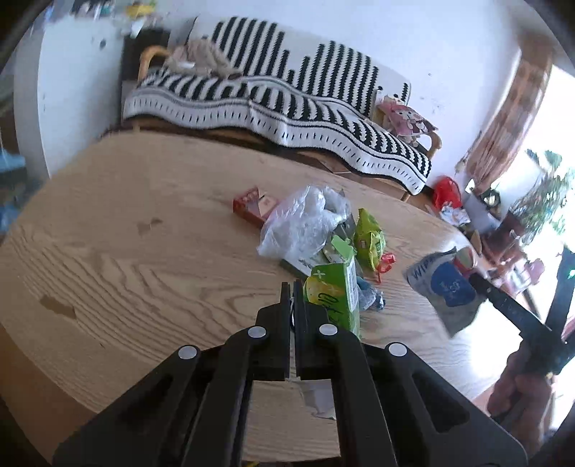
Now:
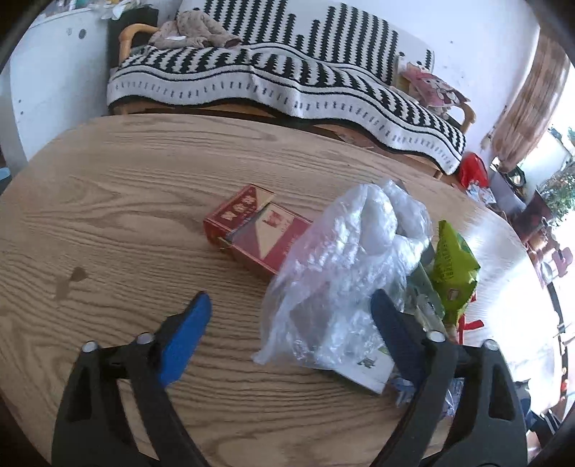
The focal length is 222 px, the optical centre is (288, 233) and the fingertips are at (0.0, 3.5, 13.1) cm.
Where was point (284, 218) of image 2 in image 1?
[271, 201]
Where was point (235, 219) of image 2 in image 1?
[249, 200]
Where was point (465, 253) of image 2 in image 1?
[372, 223]
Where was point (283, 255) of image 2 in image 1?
[270, 214]
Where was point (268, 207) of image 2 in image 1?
[264, 197]
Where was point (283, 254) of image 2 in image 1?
[270, 213]
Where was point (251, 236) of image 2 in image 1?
[256, 207]
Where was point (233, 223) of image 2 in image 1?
[248, 201]
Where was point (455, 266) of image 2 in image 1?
[364, 229]
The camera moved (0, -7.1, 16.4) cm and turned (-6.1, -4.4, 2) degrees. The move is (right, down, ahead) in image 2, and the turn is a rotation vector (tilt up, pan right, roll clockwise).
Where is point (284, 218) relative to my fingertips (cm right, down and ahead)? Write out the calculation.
Same point in image 1: (271, 201)
Lens distortion: small
Without the rotation = (271, 201) rotated by (6.1, 4.4, -2) degrees = (286, 177)
Disparity in y = 177 - 218 = -41 px
Pixels from centre = 177 - 233 = -56 px
Depth = (focal length · move down - pixels from centre · move ahead) / disparity = (222 · (-7.1) - (-56) · 16.4) / (-41) = (-1576.2 - (-918.4)) / (-41) = -657.8 / (-41) = 16.0 cm
Right of the camera = (x - centre x) · depth / focal length = (284 - 288) · 16.0 / 222 = -0.3 cm
Down from the camera = (y - centre y) · depth / focal length = (218 - 233) · 16.0 / 222 = -1.1 cm
From the fingertips = (right, down, depth) - fingertips = (-0.3, -1.1, 16.0) - (0.0, 3.5, 13.1) = (-0.3, -4.6, 2.9) cm
Is that point where the fingertips would close? no
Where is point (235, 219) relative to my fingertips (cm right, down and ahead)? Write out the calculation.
Same point in image 1: (249, 200)
Lens distortion: small
Without the rotation = (249, 200) rotated by (6.1, 4.4, -2) degrees = (264, 177)
Disparity in y = 177 - 219 = -42 px
Pixels from centre = 177 - 233 = -56 px
Depth = (focal length · move down - pixels from centre · move ahead) / disparity = (222 · (-7.1) - (-56) · 16.4) / (-42) = (-1576.2 - (-918.4)) / (-42) = -657.8 / (-42) = 15.7 cm
Right of the camera = (x - centre x) · depth / focal length = (235 - 288) · 15.7 / 222 = -3.7 cm
Down from the camera = (y - centre y) · depth / focal length = (219 - 233) · 15.7 / 222 = -1.0 cm
From the fingertips = (right, down, depth) - fingertips = (-3.7, -1.0, 15.7) - (0.0, 3.5, 13.1) = (-3.7, -4.5, 2.6) cm
Is that point where the fingertips would close? no
